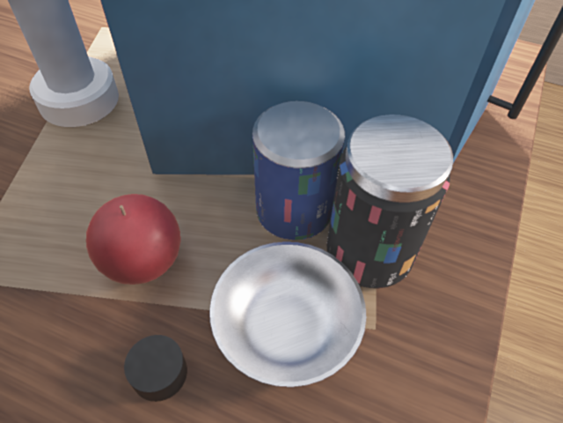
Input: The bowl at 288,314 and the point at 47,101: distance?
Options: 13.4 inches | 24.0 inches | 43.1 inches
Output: 13.4 inches
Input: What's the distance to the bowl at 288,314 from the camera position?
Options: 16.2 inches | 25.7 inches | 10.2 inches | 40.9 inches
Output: 16.2 inches
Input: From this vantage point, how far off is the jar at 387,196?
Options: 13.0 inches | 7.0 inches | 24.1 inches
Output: 13.0 inches
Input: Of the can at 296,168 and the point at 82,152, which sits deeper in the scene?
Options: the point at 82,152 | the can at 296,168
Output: the point at 82,152
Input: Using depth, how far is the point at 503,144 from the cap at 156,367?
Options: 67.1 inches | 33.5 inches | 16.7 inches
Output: 16.7 inches
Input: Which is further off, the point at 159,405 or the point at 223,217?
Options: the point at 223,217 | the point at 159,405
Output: the point at 223,217
